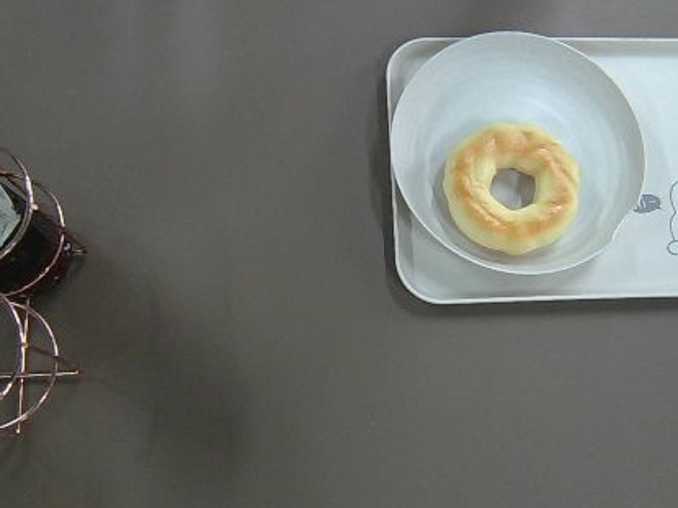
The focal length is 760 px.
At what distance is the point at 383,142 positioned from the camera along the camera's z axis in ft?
1.98

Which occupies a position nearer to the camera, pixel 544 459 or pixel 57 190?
pixel 544 459

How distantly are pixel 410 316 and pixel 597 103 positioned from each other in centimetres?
23.3

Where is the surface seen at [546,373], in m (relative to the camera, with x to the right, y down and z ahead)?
(0.155, 0.089, 0.558)

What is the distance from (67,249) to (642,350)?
42.8 cm

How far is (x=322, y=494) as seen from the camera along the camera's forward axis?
1.737 ft

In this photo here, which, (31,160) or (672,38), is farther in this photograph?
(672,38)

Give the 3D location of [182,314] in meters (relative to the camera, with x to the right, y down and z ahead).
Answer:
(-0.114, 0.044, 0.561)

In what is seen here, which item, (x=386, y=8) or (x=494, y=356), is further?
(x=386, y=8)

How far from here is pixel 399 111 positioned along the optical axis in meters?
0.58

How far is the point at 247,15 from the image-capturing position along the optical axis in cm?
63.1

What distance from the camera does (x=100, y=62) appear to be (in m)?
0.61

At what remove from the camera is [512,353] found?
0.56 m

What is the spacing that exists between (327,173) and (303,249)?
0.210 ft

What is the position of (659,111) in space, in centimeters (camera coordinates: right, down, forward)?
(26.5, -11.8, 62.0)

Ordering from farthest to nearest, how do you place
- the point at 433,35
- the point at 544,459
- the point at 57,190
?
1. the point at 433,35
2. the point at 57,190
3. the point at 544,459

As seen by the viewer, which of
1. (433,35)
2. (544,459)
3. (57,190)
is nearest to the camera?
(544,459)

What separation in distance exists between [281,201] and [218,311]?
0.10m

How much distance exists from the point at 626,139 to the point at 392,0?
0.22 metres

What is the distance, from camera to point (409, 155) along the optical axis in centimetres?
59.0

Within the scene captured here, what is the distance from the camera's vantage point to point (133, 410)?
54.1 centimetres

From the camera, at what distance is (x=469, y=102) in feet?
2.01

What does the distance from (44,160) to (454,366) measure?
1.134ft
